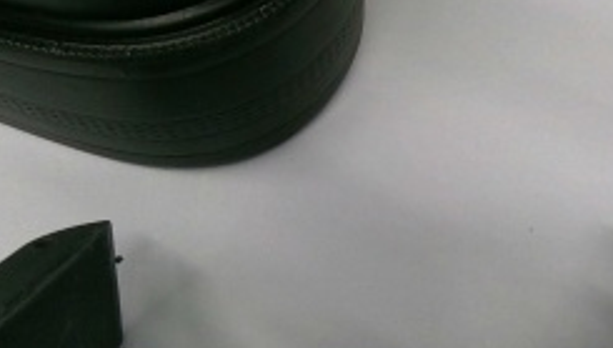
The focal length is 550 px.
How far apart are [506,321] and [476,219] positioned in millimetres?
23

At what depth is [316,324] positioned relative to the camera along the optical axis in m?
0.115

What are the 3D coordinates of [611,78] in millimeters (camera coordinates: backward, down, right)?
(-135, -24, 77)

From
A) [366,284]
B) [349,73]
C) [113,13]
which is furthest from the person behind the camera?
[349,73]

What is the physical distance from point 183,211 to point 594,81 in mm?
106

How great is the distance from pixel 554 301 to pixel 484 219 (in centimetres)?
2.3

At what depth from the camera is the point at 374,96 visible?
5.39 inches

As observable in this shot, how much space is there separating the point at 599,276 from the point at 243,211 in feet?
0.262

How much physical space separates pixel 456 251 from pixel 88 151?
8.9cm

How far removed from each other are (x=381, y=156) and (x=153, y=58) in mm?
58

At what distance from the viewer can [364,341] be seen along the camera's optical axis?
11.2 cm

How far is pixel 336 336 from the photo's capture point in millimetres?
113

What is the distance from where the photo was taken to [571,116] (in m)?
0.132

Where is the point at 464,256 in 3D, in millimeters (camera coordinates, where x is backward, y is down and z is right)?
(-118, 18, 35)

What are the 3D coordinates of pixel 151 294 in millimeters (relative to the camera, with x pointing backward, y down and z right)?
(-120, 27, -34)

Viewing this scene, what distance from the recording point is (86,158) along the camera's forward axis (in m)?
0.136

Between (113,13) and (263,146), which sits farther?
(263,146)

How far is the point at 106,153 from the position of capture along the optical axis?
0.131 m

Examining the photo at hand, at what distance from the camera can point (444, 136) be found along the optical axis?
13.1cm

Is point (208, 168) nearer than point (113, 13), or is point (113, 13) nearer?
point (113, 13)

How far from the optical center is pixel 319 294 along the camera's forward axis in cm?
11.7

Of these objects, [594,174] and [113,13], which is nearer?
[113,13]

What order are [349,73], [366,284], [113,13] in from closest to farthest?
[113,13] < [366,284] < [349,73]
